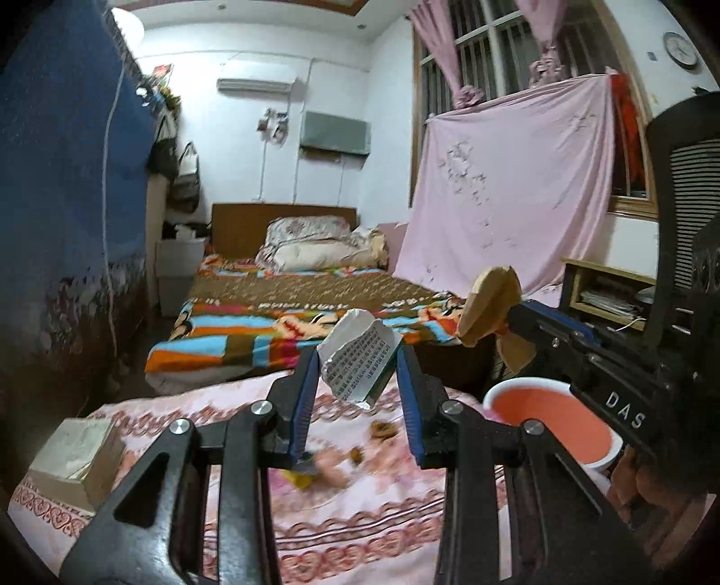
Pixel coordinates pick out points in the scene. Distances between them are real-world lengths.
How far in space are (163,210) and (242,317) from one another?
5.834 feet

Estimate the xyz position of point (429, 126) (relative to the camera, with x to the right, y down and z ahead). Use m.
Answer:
(0.556, -1.211, 1.785)

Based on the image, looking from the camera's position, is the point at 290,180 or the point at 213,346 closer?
the point at 213,346

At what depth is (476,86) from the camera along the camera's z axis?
1.33 m

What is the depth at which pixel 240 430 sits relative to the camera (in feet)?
0.20

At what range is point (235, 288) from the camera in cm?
138.9

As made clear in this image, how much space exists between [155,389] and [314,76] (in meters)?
3.09

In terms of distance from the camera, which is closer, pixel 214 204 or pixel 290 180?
pixel 214 204

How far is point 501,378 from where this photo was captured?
90.9 cm

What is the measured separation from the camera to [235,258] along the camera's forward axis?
2.27 meters

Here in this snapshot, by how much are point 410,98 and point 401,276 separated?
153.8 cm

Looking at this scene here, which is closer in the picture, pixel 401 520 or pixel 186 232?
pixel 401 520

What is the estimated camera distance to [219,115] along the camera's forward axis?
205.0 cm

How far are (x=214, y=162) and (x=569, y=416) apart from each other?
2861 millimetres

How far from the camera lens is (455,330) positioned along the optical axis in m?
0.88

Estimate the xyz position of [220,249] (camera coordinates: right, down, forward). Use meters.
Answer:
(-1.202, -0.335, 2.258)

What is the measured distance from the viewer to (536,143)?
1033 millimetres
